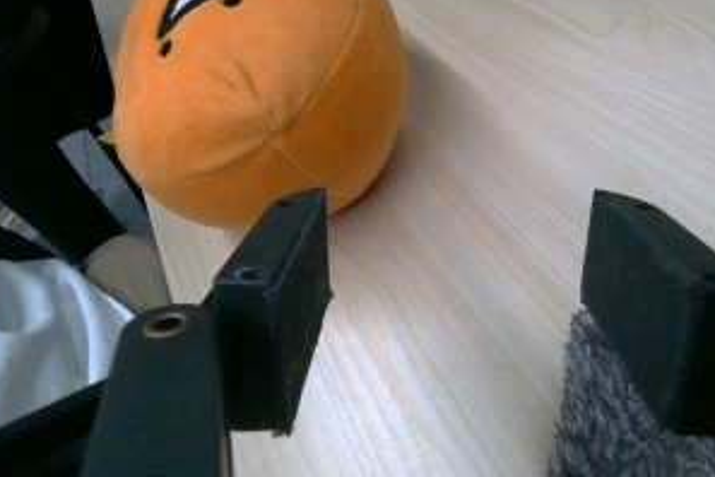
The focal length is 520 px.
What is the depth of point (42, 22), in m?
0.41
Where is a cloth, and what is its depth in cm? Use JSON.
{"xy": [631, 430], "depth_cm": 13.3}
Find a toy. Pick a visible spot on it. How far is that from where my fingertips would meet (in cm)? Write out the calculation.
Where the fingertips would meet: pixel (447, 228), depth: about 11.2 cm
Toy: pixel (258, 68), depth: about 16.2 cm
Forward = object depth - fingertip depth = 16.2 - 11.2 = 5.0 cm
Right of the fingertips: about -5.4 cm
Down from the fingertips: about -4.6 cm
Total distance = sqrt(forward^2 + right^2 + down^2) = sqrt(5.0^2 + (-5.4)^2 + (-4.6)^2) = 8.7 cm
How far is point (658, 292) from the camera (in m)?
0.08
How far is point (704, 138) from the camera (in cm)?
19.4
